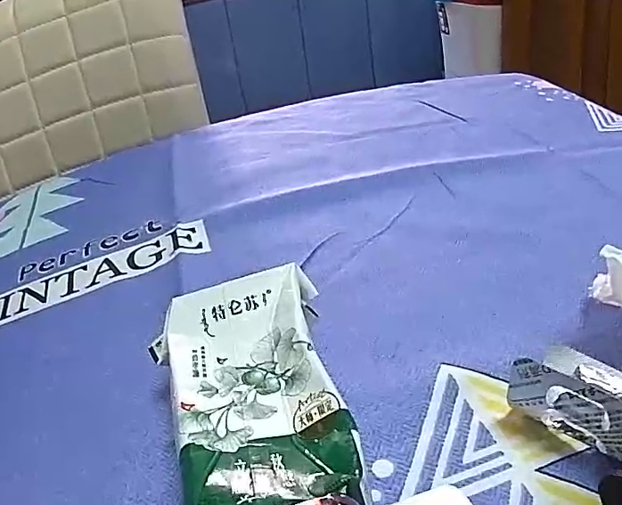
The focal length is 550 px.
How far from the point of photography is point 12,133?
1.977 ft

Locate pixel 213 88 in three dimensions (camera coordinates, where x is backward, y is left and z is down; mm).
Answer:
(-2910, 527, -924)

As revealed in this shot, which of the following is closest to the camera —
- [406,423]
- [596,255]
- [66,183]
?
[406,423]

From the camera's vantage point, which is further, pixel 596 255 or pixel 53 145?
pixel 53 145

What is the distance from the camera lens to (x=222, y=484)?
12.9cm

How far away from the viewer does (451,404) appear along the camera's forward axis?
191 millimetres

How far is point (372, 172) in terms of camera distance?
365 millimetres

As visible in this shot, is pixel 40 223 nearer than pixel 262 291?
No

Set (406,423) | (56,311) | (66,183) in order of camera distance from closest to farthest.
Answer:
(406,423)
(56,311)
(66,183)

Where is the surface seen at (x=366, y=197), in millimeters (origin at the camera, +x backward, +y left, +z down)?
(-334, -33, -34)

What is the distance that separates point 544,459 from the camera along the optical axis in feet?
0.538

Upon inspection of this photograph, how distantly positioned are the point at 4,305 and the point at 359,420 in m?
0.238

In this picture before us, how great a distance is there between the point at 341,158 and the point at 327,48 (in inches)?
109.37

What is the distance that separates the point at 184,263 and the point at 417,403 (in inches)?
6.31

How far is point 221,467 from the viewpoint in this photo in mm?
134

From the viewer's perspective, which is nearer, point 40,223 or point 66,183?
point 40,223

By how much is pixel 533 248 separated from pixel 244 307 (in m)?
0.160

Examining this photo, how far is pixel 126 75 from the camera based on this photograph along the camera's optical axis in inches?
24.35

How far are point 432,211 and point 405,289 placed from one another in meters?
0.076

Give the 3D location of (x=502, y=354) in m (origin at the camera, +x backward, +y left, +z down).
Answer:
(-0.209, -0.077, 0.039)

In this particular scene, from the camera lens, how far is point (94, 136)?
0.636 m

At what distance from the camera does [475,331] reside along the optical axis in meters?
0.222

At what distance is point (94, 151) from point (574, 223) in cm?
55.8
